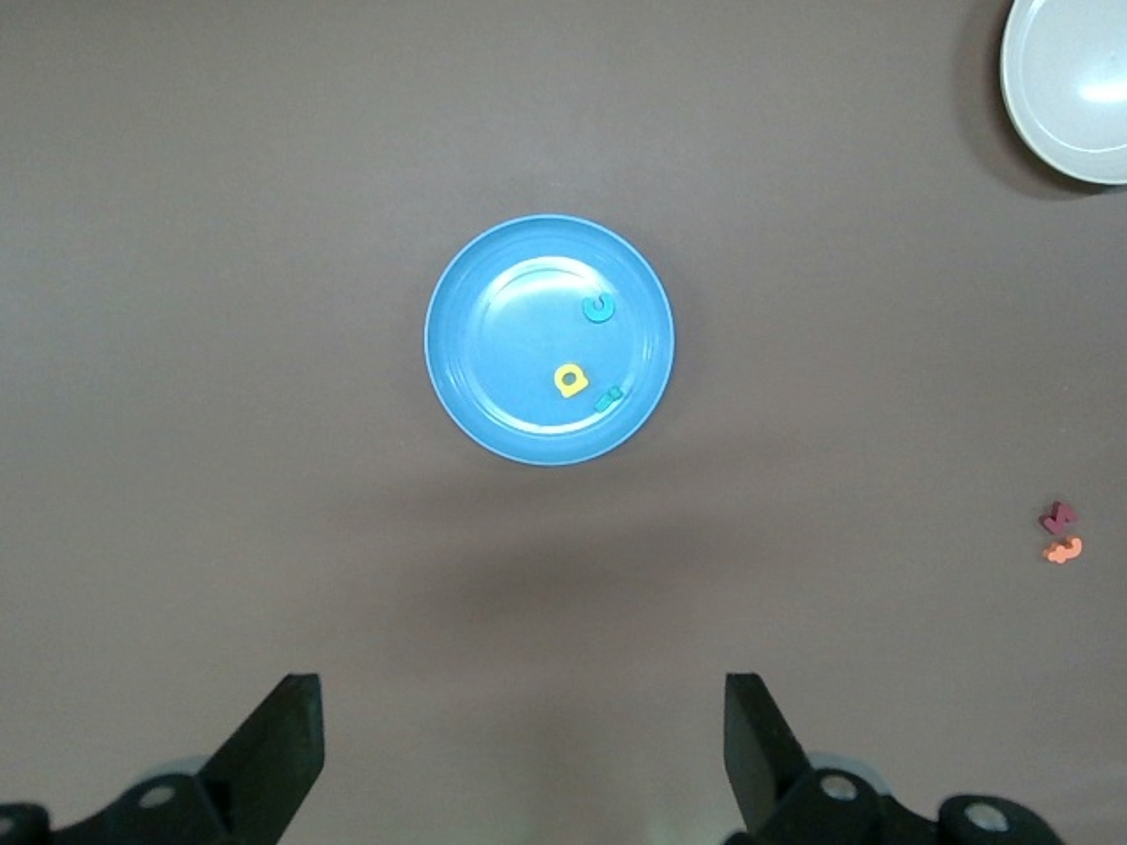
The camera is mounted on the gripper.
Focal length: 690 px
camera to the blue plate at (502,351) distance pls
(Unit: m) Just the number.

0.559

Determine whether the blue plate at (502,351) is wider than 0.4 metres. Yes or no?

No

